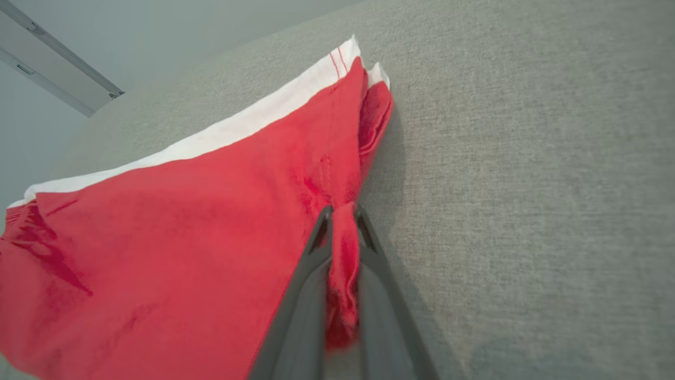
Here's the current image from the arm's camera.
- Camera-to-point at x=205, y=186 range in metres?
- The camera is 0.160 meters from the point at x=205, y=186.
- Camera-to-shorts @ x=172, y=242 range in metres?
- The camera is 0.153 meters from the shorts @ x=172, y=242.
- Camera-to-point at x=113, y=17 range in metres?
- The camera is 0.592 meters from the point at x=113, y=17.
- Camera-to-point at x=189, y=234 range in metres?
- The camera is 0.151 meters from the point at x=189, y=234.
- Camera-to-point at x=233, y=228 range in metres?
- The camera is 0.143 meters from the point at x=233, y=228.
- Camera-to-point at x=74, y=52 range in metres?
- The camera is 0.706 meters from the point at x=74, y=52.
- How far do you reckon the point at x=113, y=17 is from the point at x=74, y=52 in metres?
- Around 0.245 meters, point to point.
